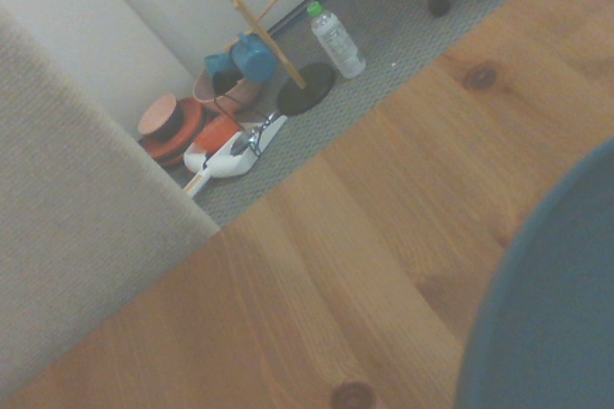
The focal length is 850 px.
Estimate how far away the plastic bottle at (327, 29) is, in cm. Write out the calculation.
Physical size ≈ 22.1 cm
Opposite edges: (311, 5), (358, 75)
Size in the image = √((358 - 311)² + (75 - 5)²) = 84 px
Distance = focal length × physical size / size in the image = 850 × 22.1 / 84 = 223.6 cm
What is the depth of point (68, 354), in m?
0.599
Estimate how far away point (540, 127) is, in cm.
47.3
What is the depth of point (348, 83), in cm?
224.3
